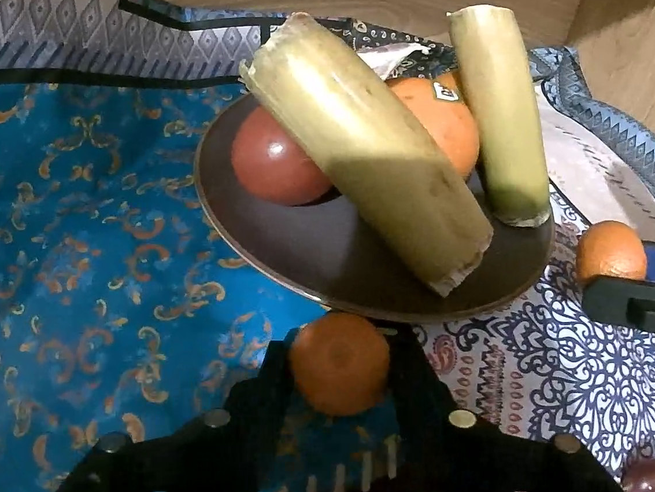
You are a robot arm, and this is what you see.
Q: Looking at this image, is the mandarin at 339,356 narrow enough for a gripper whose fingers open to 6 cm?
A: yes
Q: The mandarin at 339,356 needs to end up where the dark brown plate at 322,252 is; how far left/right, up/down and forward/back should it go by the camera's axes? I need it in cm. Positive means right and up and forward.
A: [-0.7, 3.3, 4.5]
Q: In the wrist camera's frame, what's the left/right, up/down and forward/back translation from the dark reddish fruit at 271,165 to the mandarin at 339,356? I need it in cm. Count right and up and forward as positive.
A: [2.7, -6.6, -3.1]
